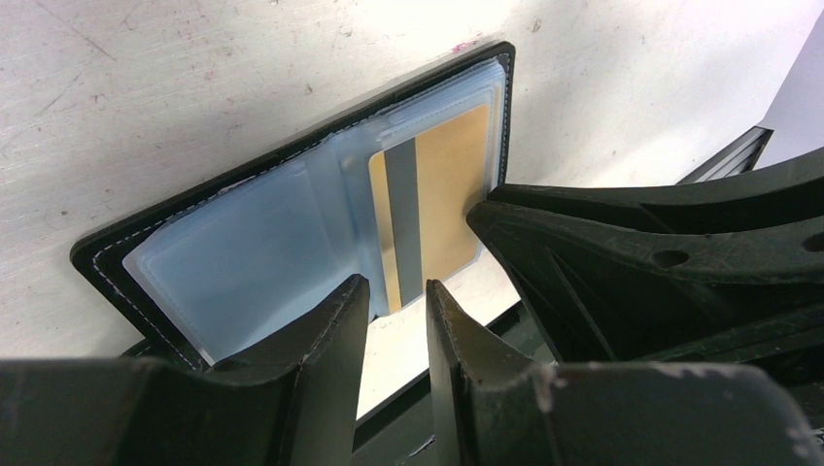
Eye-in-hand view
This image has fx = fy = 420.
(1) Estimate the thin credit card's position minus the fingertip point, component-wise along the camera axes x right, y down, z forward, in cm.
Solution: (1.2, -4.1, 0.6)
